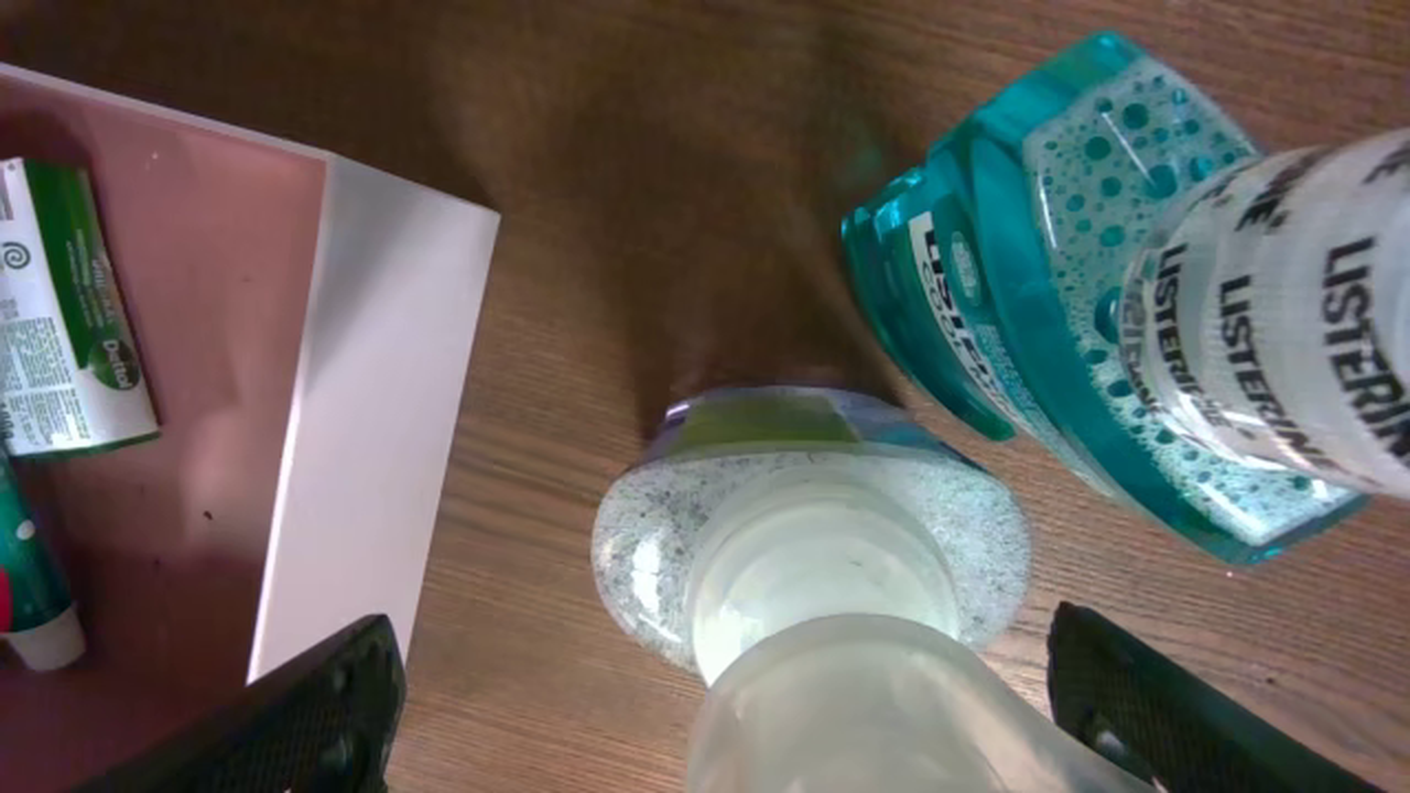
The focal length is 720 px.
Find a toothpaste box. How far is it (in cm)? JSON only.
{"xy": [76, 404], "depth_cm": 21.2}
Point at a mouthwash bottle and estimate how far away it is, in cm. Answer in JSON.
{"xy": [1265, 298], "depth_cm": 5.9}
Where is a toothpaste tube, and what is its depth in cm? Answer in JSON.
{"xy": [40, 628], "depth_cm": 23.2}
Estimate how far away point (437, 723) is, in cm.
25.2
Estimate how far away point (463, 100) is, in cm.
22.1
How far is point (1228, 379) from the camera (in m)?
0.064
